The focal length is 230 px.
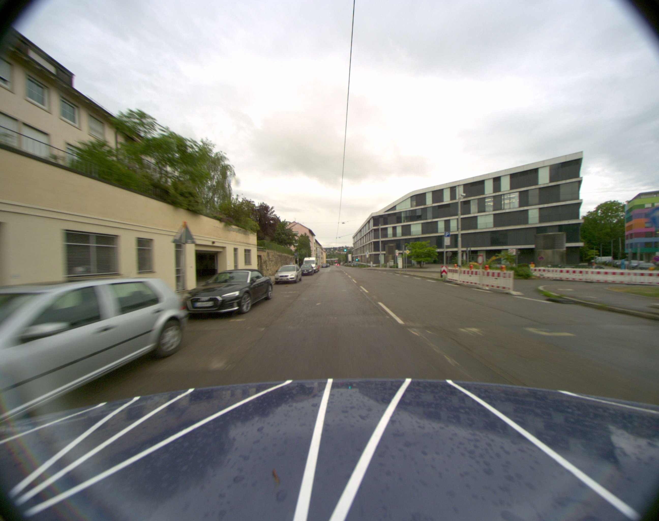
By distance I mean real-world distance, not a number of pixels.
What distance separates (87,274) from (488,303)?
15.3 metres

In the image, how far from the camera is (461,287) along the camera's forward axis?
50.1ft

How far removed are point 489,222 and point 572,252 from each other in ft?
44.0

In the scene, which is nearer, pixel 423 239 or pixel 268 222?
pixel 268 222

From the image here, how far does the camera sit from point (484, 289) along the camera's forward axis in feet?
42.3

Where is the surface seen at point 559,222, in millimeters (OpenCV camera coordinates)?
(39876, -6959, 40311)

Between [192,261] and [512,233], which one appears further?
[512,233]

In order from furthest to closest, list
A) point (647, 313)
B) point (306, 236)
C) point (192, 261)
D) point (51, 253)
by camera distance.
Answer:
1. point (306, 236)
2. point (192, 261)
3. point (647, 313)
4. point (51, 253)

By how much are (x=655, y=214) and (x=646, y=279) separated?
98.4 meters

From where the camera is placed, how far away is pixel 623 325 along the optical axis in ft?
21.4

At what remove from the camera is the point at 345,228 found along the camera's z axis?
123 feet

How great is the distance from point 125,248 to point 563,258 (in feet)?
158

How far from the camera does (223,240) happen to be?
15920 mm

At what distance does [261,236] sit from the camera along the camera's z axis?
28.9m

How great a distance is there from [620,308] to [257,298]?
43.5 feet

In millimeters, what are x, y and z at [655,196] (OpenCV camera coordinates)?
(100622, -20585, 71753)

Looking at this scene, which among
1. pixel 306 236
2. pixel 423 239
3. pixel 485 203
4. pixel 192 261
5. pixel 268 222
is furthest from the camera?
pixel 306 236

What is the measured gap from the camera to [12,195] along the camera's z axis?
18.1 ft

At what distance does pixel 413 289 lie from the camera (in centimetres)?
1701

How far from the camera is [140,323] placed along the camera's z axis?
11.6 feet

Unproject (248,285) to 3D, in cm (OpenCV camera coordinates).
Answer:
(-290, 80, 811)

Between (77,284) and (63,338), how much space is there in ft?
18.2

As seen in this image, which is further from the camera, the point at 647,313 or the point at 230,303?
the point at 647,313
